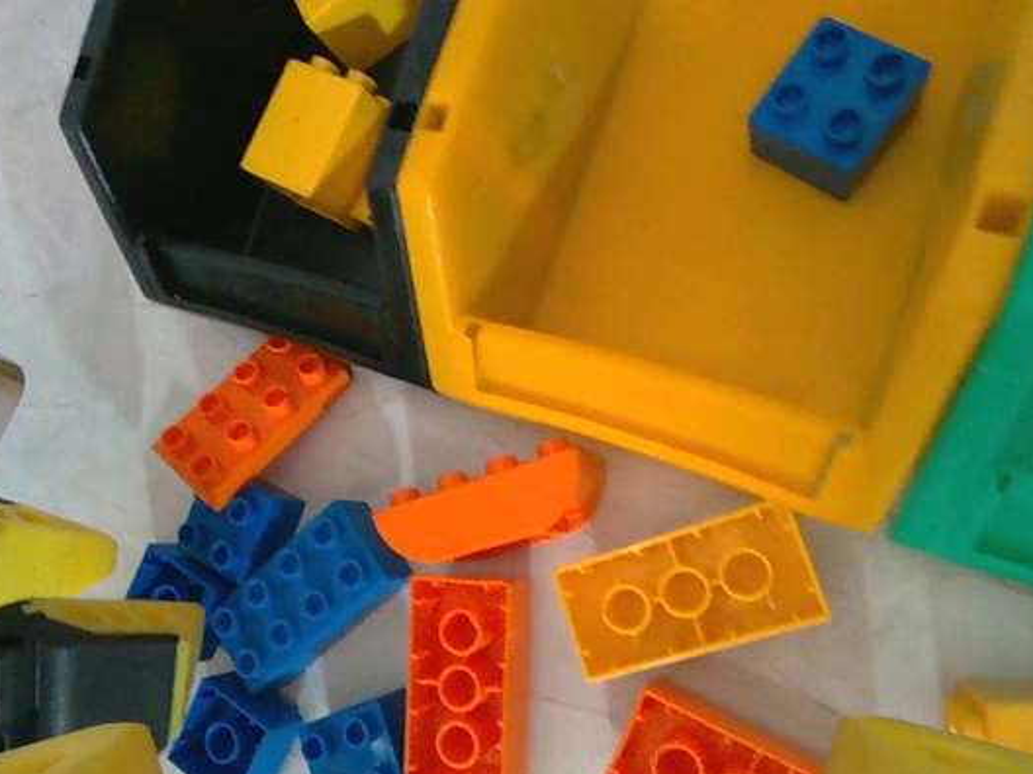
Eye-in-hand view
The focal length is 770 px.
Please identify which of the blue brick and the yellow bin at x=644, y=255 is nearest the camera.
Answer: It looks like the blue brick is nearer.
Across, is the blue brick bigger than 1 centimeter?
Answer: yes
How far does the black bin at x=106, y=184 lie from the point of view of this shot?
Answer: Its depth is about 23 centimeters.
